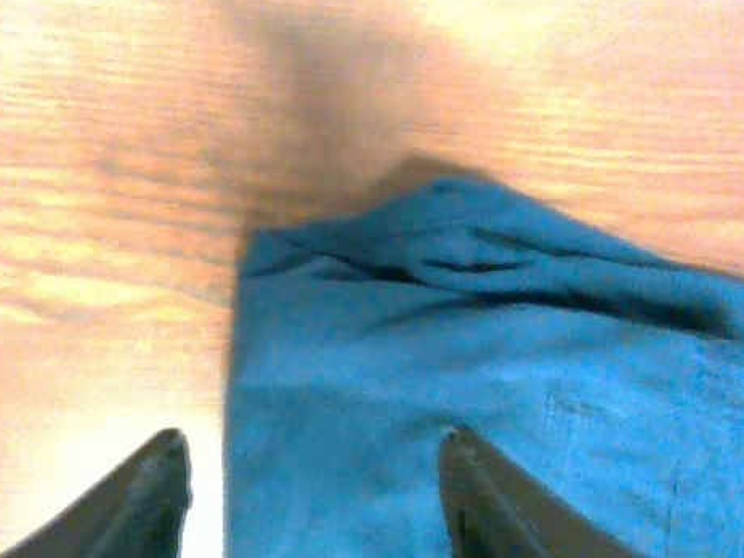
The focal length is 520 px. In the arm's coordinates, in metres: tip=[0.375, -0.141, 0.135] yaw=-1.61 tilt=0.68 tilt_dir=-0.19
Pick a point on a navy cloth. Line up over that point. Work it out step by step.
Navy cloth: pixel (448, 310)
Spot straight below the gripper: (270, 414)
Offset right in the picture: about 0.083 m
Offset up in the picture: about 0.048 m
Picture right, in the arm's axes = (cos(yaw), sin(yaw)) = (cos(-1.61), sin(-1.61)) = (-0.039, -0.999)
Picture up, in the arm's axes = (-sin(yaw), cos(yaw)) = (0.999, -0.039)
Move = offset right * picture right + offset up * picture up = 0.083 * (-0.039, -0.999) + 0.048 * (0.999, -0.039) = (0.045, -0.085) m
Target = tip + move = (0.375, -0.141) + (0.045, -0.085) = (0.420, -0.226) m
Length of the move = sqrt(0.045^2 + (-0.085)^2) = 0.096 m
Lined up already (within 0.02 m)? 0.096 >= 0.02, so no
